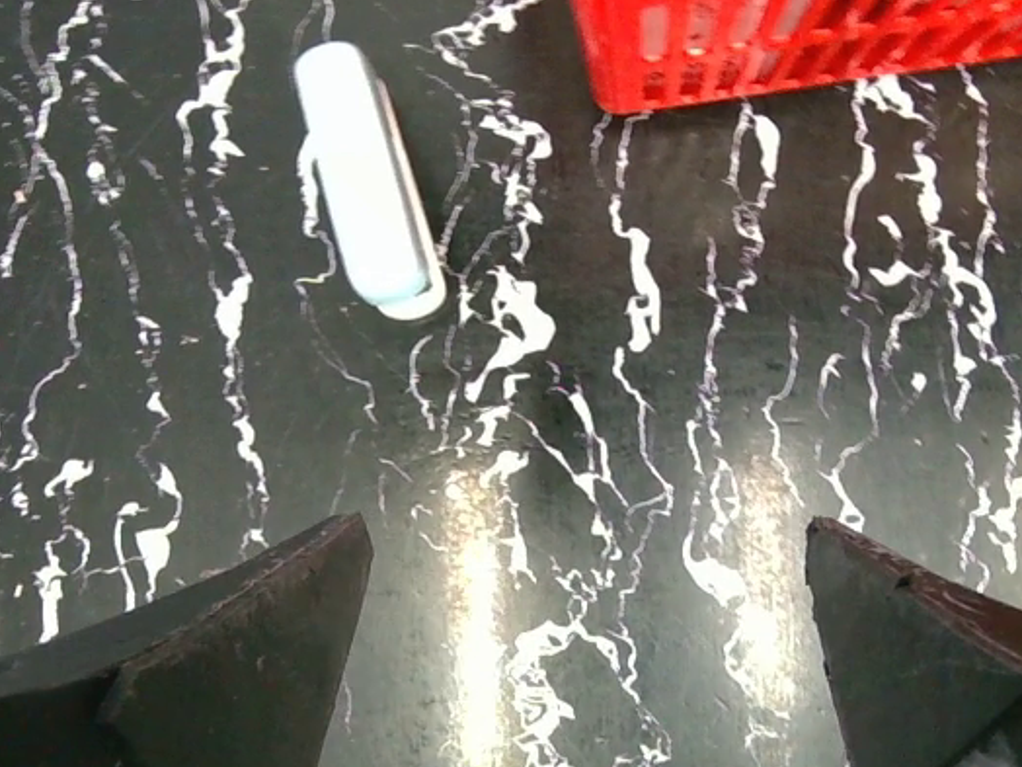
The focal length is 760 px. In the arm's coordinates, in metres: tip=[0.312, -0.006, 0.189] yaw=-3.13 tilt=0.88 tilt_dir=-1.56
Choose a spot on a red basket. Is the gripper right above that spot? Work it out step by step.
Red basket: pixel (681, 30)
Where the gripper would land: (587, 480)
Offset right in the picture ≈ 0.029 m
Offset up in the picture ≈ 0.146 m
Picture right, in the arm's axes = (cos(yaw), sin(yaw)) = (cos(-3.13), sin(-3.13)) = (-1.000, -0.012)
Picture up, in the arm's axes = (-sin(yaw), cos(yaw)) = (0.012, -1.000)
Move = offset right × picture right + offset up × picture up = 0.029 × (-1.000, -0.012) + 0.146 × (0.012, -1.000) = (-0.027, -0.146) m
New position = tip + move = (0.312, -0.006) + (-0.027, -0.146) = (0.285, -0.152) m
Distance to move = √((-0.027)² + (-0.146)²) = 0.148 m
Lined up (within 0.02 m)? 0.148 ≥ 0.02, so no
